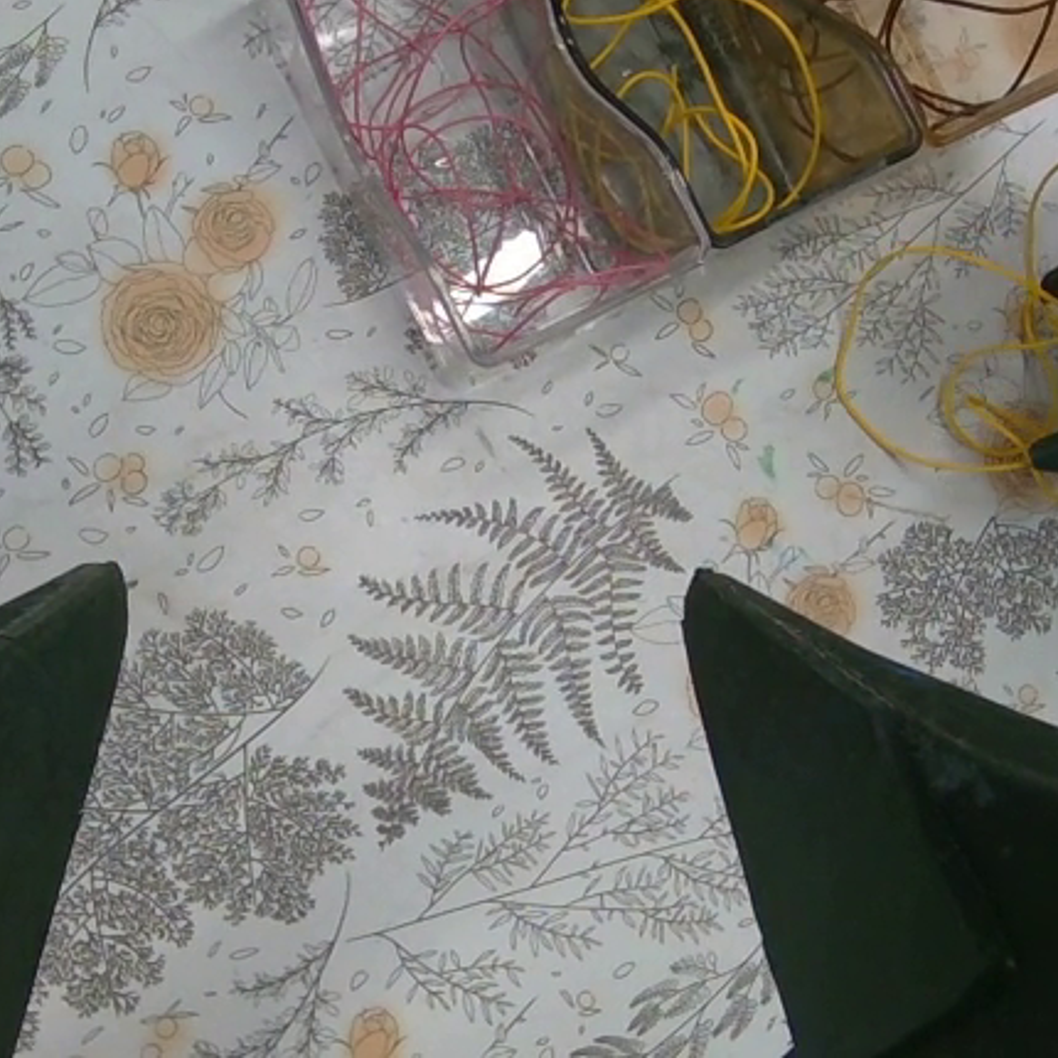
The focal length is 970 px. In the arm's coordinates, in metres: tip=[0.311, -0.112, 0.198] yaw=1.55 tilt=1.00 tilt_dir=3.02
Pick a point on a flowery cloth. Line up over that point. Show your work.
Flowery cloth: pixel (402, 818)
Going straight down, the gripper lands at: (328, 589)
Error right in the picture ≈ 0.026 m
Error up in the picture ≈ -0.076 m
Picture right, in the arm's axes = (cos(yaw), sin(yaw)) = (cos(1.55), sin(1.55)) = (0.021, 1.000)
Picture up, in the arm's axes = (-sin(yaw), cos(yaw)) = (-1.000, 0.021)
Move = error right × picture right + error up × picture up = 0.026 × (0.021, 1.000) + (-0.076) × (-1.000, 0.021) = (0.077, 0.024) m
Target = tip + move = (0.311, -0.112) + (0.077, 0.024) = (0.388, -0.088) m
Distance to move = √(0.077² + 0.024²) = 0.081 m
Lined up already (within 0.02 m)? 0.081 ≥ 0.02, so no
